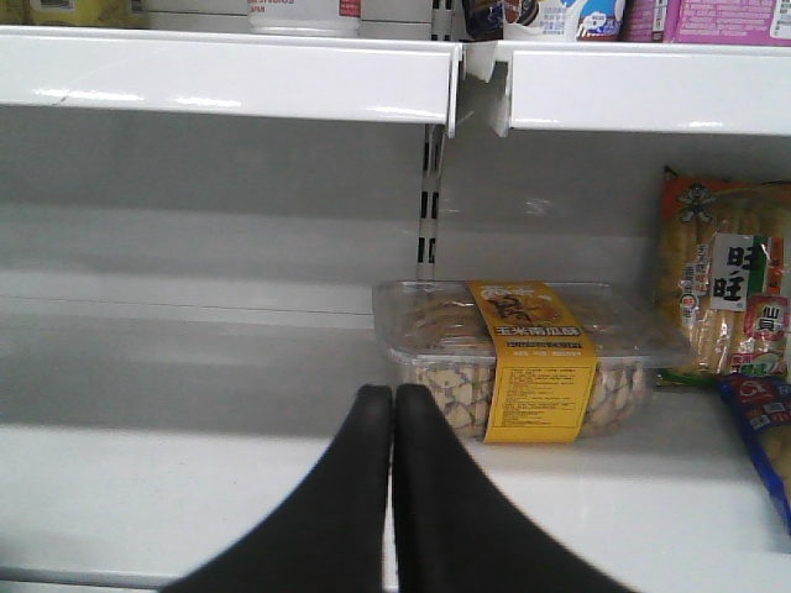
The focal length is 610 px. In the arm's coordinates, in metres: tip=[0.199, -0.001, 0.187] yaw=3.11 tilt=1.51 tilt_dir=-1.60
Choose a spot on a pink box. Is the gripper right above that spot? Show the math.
Pink box: at (671, 21)
Going straight down, the gripper lands: below the picture
Error right in the picture ≈ 0.135 m
Error up in the picture ≈ 0.232 m
Picture right, in the arm's axes = (cos(yaw), sin(yaw)) = (cos(3.11), sin(3.11)) = (-1.000, 0.032)
Picture up, in the arm's axes = (-sin(yaw), cos(yaw)) = (-0.032, -1.000)
Move = error right * picture right + error up * picture up = 0.135 * (-1.000, 0.032) + 0.232 * (-0.032, -1.000) = (-0.142, -0.228) m
New position = tip + move = (0.199, -0.001) + (-0.142, -0.228) = (0.057, -0.229) m
Length of the move = sqrt((-0.142)^2 + (-0.228)^2) = 0.269 m
Lined up (within 0.02 m)? 0.269 >= 0.02, so no
